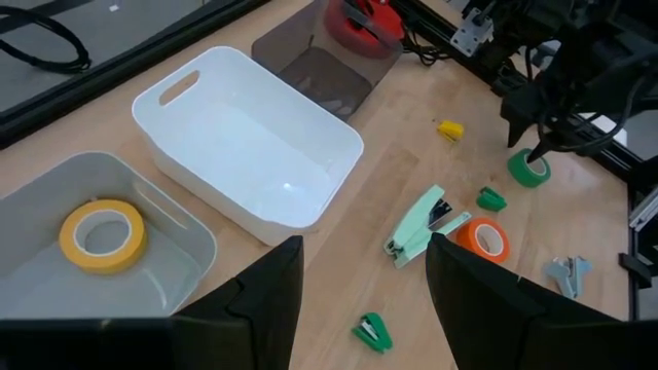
**Question:** Compute the norm of the vector from the point at (422,135) to the point at (437,238).
[1] 75.9 centimeters
[2] 43.4 centimeters
[3] 24.9 centimeters
**Answer:** 2

**Question:** How far back from the lens is the point at (422,135)?
[1] 94.9 centimeters
[2] 27.5 centimeters
[3] 51.1 centimeters
**Answer:** 3

**Question:** Does the point at (437,335) lie beyond 60 centimeters of the camera?
[1] No
[2] Yes
**Answer:** 1

**Question:** the depth at the point at (327,82)?
[1] 72.1 centimeters
[2] 49.9 centimeters
[3] 104.1 centimeters
[4] 34.6 centimeters
**Answer:** 2

**Question:** Which one's nearer, the point at (437,238) or the point at (370,198)?
[1] the point at (370,198)
[2] the point at (437,238)
**Answer:** 2

